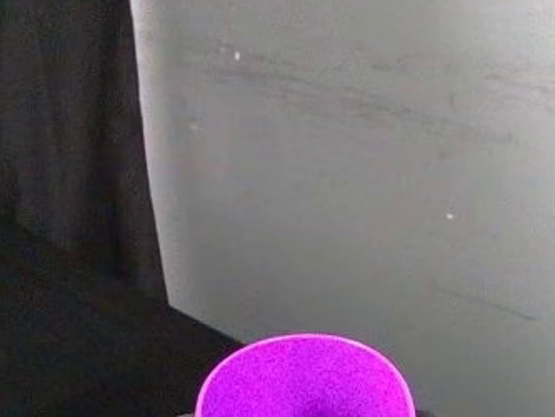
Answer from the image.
- Depth estimate for the surface at x=169, y=389, please. Tell me briefly.
- Looks like 49 cm.
- Depth estimate for the surface at x=315, y=104, please. Tell me briefly.
- Looks like 80 cm.
- Depth estimate for the surface at x=227, y=224, please. Tell me briefly.
- Looks like 96 cm.
- Depth estimate for the surface at x=349, y=130, please. Tell me briefly.
- Looks like 78 cm.
- Depth estimate for the surface at x=520, y=356, please. Tell me briefly.
- Looks like 72 cm.
- Depth estimate for the surface at x=479, y=37, please. Tell me briefly.
- Looks like 65 cm.
- Estimate the real-world distance between the surface at x=349, y=130 and the surface at x=520, y=356. Tell me briefly.
- Looks like 31 cm.
- Please tell me the depth of the surface at x=452, y=246 as seen from the camera. Tell me briefly.
- I'd estimate 73 cm.
